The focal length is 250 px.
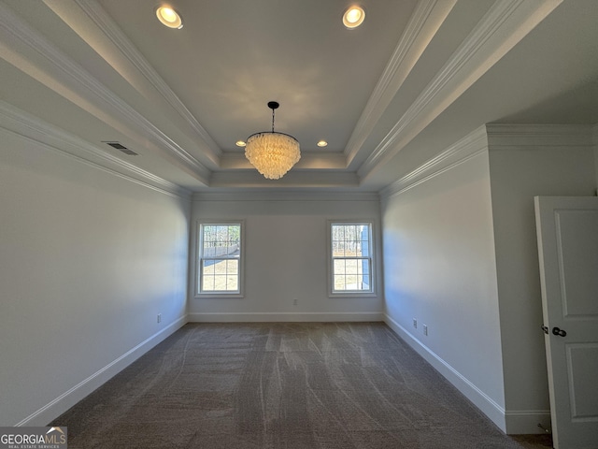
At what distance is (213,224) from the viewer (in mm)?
5309

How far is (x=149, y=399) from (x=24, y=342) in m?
1.21

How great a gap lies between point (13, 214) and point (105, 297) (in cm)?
132

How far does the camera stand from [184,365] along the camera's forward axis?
3.29m

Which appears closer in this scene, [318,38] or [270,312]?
[318,38]

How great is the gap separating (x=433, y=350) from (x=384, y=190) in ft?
9.48

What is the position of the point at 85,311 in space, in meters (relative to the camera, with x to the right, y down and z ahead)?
(-2.25, 0.92, 2.63)

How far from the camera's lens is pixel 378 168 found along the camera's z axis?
371 centimetres

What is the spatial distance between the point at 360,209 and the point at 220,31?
4.13 meters

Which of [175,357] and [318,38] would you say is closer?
[318,38]

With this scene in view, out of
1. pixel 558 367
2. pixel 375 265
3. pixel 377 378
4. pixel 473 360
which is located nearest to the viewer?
pixel 558 367

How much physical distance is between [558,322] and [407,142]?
2004mm

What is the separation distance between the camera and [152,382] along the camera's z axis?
2.89m

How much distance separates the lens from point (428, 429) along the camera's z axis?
216cm

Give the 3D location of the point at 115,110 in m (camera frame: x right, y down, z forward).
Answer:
(-1.59, -0.98, 2.16)

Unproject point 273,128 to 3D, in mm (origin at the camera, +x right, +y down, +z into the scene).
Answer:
(-311, -1159, 3016)

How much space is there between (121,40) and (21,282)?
205cm

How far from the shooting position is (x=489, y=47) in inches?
56.9

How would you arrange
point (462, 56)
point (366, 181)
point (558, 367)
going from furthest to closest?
point (366, 181)
point (558, 367)
point (462, 56)

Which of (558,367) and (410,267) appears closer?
(558,367)

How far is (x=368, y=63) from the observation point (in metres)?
2.05

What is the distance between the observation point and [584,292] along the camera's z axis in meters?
2.02

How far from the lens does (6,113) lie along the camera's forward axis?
1860mm
